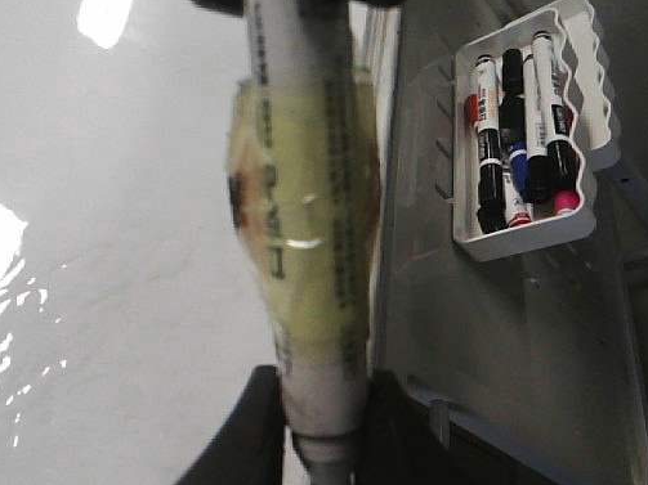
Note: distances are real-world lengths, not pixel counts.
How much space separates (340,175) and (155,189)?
7.48 inches

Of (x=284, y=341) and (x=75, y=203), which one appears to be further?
(x=75, y=203)

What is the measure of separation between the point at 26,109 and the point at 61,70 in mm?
27

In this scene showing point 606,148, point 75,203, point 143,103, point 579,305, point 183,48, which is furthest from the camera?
point 579,305

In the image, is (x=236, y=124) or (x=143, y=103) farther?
(x=143, y=103)

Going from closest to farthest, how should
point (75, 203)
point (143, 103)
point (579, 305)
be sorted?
point (75, 203), point (143, 103), point (579, 305)

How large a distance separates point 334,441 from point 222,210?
6.85 inches

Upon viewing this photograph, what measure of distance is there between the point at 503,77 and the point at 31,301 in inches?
15.18

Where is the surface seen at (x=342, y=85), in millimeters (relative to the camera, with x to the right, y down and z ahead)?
(2, -20, 82)

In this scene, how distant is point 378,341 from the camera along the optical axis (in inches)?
11.07

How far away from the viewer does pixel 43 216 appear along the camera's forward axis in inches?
9.70

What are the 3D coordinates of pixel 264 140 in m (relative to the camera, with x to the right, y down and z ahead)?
(-0.008, -0.013, 0.083)

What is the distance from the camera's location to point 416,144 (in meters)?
0.435

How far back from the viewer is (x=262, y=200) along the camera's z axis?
0.087 meters

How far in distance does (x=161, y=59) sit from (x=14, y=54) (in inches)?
2.49

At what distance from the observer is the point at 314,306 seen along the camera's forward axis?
0.090 metres

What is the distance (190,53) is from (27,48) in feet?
0.234

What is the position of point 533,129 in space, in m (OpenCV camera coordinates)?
(0.143, -0.077, 0.432)

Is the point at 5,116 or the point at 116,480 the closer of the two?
the point at 116,480

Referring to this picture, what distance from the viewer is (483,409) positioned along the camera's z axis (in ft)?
1.225

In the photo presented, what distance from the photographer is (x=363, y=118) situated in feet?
0.286

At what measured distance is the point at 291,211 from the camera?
8.5 centimetres

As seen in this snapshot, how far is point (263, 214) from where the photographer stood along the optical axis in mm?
87
